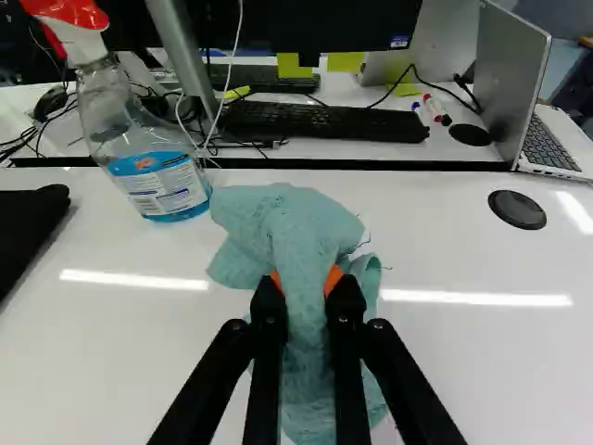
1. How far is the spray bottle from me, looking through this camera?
About 27.2 cm
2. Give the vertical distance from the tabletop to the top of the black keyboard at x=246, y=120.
About 3.8 cm
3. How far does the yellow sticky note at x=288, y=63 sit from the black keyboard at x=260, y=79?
About 21.3 cm
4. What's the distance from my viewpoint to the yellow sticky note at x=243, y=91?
About 59.1 cm
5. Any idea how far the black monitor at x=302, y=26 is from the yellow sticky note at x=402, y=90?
About 36.0 cm
